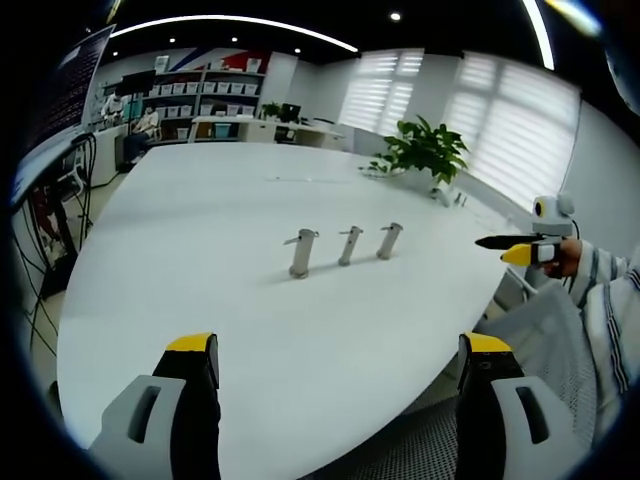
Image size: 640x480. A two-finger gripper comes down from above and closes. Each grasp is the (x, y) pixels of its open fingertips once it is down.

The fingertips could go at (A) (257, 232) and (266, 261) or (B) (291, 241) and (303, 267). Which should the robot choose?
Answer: B

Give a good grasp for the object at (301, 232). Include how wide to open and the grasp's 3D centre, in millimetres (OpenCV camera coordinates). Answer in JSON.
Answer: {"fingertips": [[272, 267], [317, 245]], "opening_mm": 79, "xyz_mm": [-47, 14, 259]}

